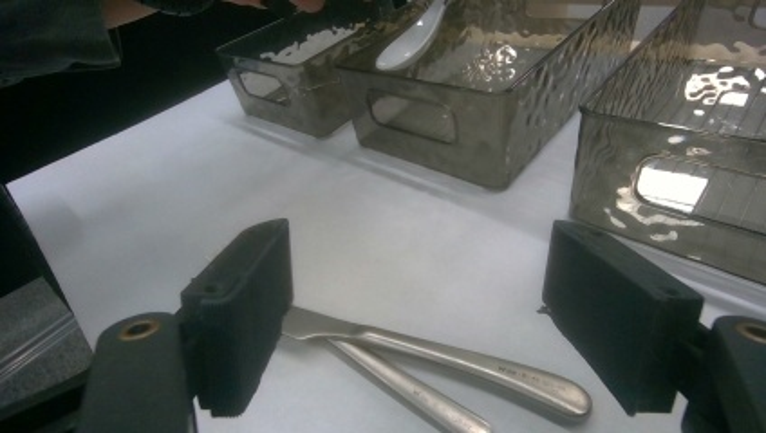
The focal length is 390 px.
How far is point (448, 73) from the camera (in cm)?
43.1
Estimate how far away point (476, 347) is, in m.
0.200
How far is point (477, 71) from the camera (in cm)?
43.1
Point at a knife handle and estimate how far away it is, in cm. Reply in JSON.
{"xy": [551, 390], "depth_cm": 17.1}
